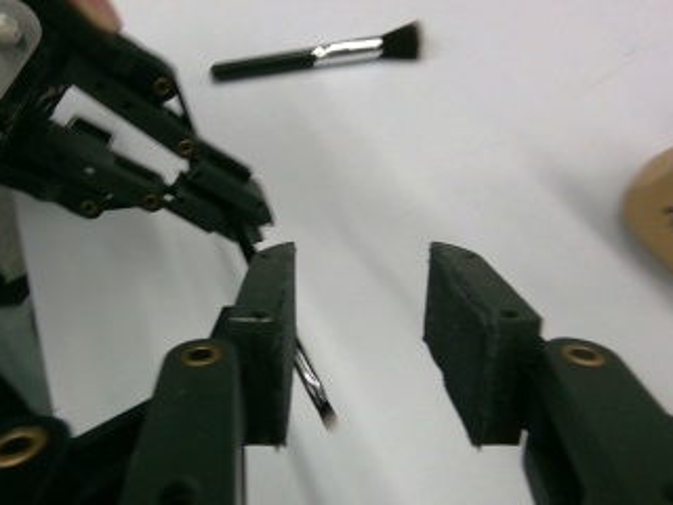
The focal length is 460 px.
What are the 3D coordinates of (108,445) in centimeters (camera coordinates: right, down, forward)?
(-3.2, 2.7, 6.2)

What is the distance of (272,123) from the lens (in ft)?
0.976

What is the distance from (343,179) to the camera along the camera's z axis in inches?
10.70

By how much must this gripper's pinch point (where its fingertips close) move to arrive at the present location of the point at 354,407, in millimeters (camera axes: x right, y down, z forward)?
(3, 64, 97)

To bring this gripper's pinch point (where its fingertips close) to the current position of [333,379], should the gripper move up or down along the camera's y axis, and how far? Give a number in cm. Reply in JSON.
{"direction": "down", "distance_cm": 5.4}

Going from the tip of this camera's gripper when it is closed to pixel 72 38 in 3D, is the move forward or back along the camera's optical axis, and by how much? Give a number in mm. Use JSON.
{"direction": "forward", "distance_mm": 22}

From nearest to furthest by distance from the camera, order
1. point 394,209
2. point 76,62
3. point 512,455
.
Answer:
point 76,62, point 512,455, point 394,209

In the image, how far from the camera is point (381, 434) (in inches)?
8.01

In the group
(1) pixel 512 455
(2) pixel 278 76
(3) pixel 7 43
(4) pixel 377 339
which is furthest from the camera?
(2) pixel 278 76

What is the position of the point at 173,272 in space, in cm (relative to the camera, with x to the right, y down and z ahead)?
(-8.9, 1.1, 24.8)

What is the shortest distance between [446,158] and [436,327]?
196 mm

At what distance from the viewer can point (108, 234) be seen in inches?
10.30

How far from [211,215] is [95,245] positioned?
117mm

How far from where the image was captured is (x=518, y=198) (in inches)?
10.19

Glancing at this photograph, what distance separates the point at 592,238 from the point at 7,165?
0.867 ft

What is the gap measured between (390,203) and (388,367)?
0.094 m

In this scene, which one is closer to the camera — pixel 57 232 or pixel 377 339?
pixel 377 339

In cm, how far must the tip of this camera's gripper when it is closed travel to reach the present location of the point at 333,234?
14.3

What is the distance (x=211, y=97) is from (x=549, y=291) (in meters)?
0.244

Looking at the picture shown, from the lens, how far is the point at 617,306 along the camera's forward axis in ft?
0.740

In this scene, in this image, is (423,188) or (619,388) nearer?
(619,388)

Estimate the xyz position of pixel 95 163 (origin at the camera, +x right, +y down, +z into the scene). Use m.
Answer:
(-0.086, -0.032, 0.160)

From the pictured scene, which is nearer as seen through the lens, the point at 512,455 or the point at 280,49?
the point at 512,455

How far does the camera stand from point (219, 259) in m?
0.251

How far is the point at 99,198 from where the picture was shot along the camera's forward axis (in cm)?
16.7

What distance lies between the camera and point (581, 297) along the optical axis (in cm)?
22.9

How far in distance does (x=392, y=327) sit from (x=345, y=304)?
26mm
